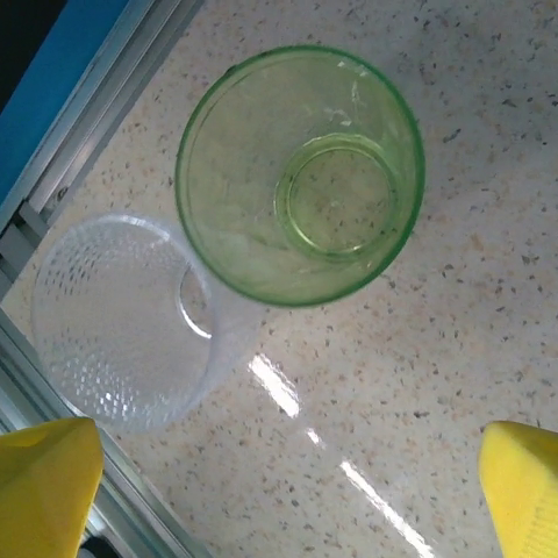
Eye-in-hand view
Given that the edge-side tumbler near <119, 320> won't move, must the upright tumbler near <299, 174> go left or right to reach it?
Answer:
left
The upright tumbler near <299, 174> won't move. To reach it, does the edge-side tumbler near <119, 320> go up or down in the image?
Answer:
up
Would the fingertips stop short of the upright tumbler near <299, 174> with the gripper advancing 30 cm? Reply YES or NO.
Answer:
NO.
